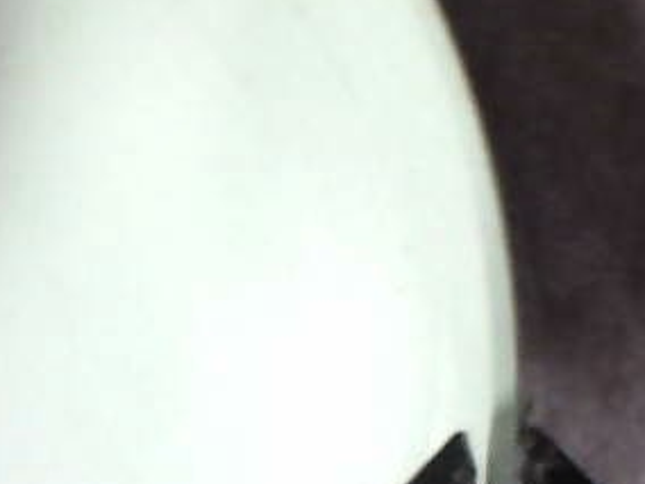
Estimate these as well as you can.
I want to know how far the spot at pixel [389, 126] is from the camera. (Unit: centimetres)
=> 14.7 centimetres.
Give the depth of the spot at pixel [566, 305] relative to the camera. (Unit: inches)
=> 5.6 inches.
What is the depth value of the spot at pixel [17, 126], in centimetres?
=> 18.7 centimetres.
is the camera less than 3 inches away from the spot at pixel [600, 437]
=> No.
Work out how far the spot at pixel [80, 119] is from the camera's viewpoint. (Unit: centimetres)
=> 17.9 centimetres.
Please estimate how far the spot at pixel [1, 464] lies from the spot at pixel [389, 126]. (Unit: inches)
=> 4.2 inches.
